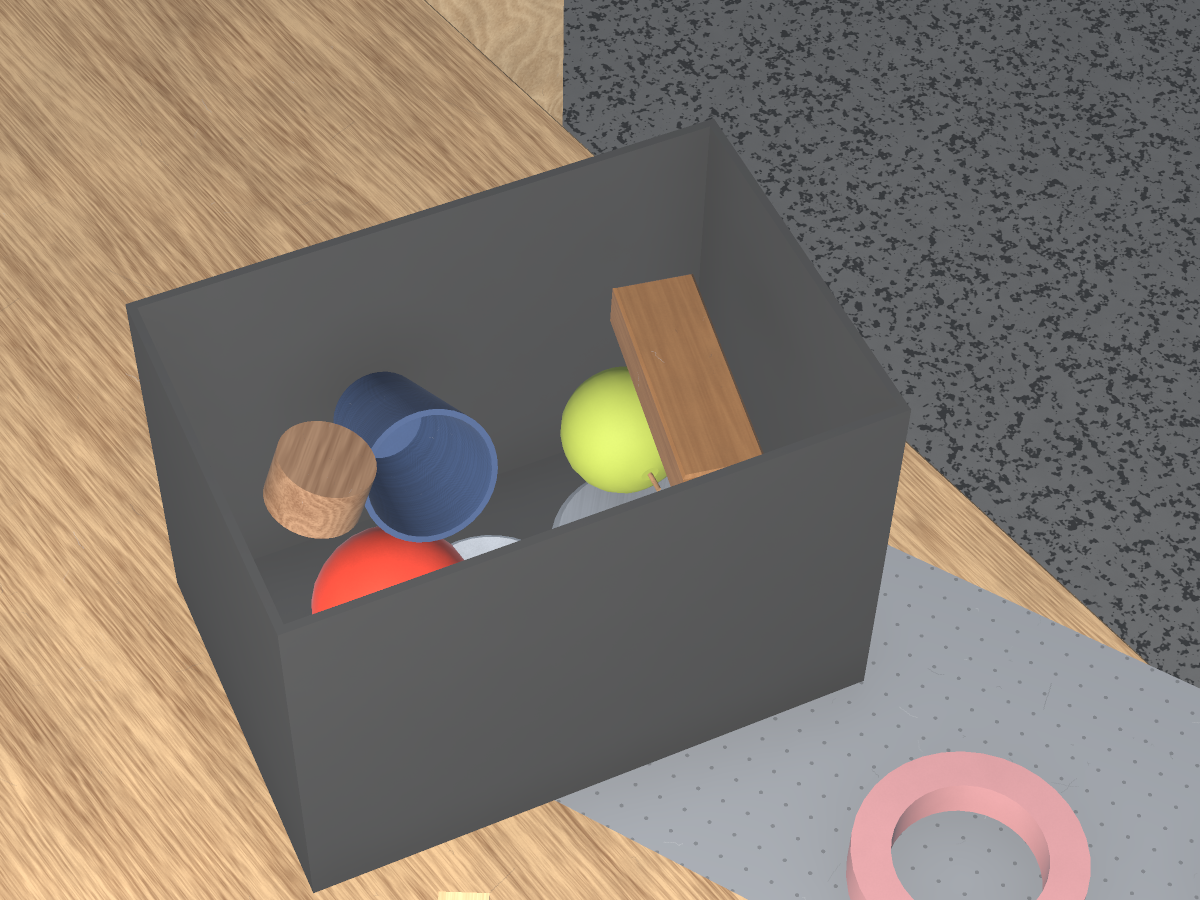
How far off is the cup seen at x=419, y=457 from whoever took this picture? 4.3 ft
Tell me if the block seen at x=682, y=378 is farther away than the spot at pixel x=374, y=220. no
Can you measure the block seen at x=682, y=378 to the cup seen at x=419, y=457? 0.5 ft
The spot at pixel x=302, y=349 nearer to the lens than the spot at pixel x=1009, y=230? yes
what depth is the cylinder seen at x=319, y=479 at 3.9 ft
In this image, which is closer: the spot at pixel x=748, y=664 or the spot at pixel x=301, y=243? the spot at pixel x=748, y=664
I'd like the distance from the camera to the spot at pixel x=108, y=543. 4.6 ft
If I'm looking through this camera, how far away is the spot at pixel x=566, y=298? 4.4 ft
